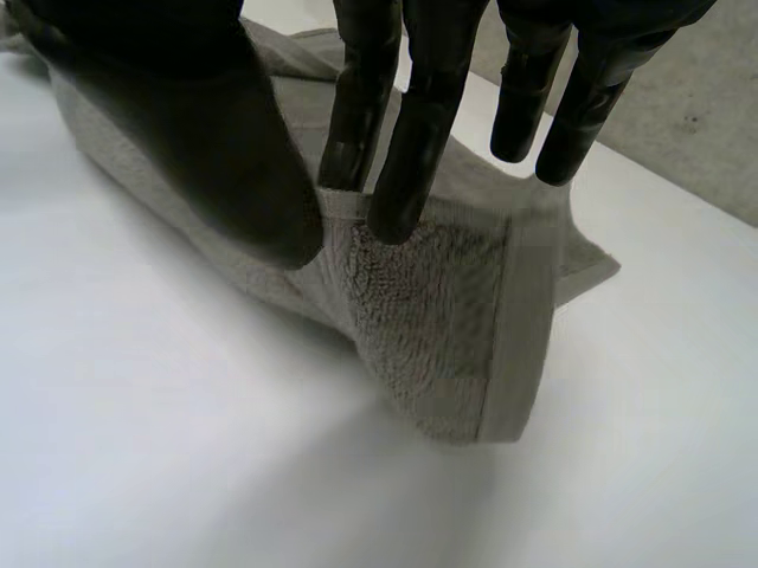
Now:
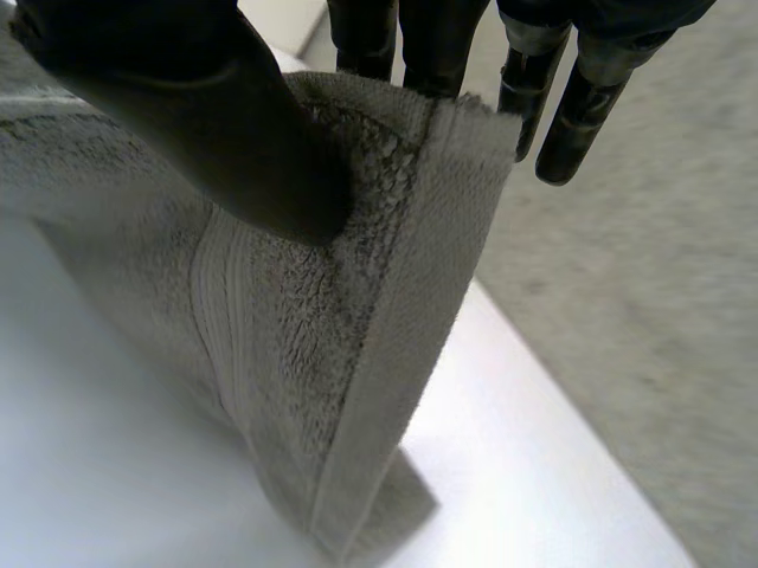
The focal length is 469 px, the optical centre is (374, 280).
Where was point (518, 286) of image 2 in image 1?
[666, 133]
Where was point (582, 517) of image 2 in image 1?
out of view
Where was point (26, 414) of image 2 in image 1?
[223, 453]
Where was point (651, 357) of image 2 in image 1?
out of view
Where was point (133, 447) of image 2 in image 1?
[342, 454]
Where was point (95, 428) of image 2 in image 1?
[295, 446]
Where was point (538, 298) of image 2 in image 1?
[699, 136]
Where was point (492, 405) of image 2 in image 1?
[695, 277]
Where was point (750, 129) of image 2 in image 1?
out of view
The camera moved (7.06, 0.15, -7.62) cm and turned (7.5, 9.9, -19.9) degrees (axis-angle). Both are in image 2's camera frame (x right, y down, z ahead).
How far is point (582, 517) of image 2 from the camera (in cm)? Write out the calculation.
Same point in image 1: out of view, so can't triangulate
Depth by eye ≈ 55.4 cm
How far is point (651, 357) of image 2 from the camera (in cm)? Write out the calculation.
Same point in image 1: out of view, so can't triangulate
Depth by eye ≈ 62.9 cm
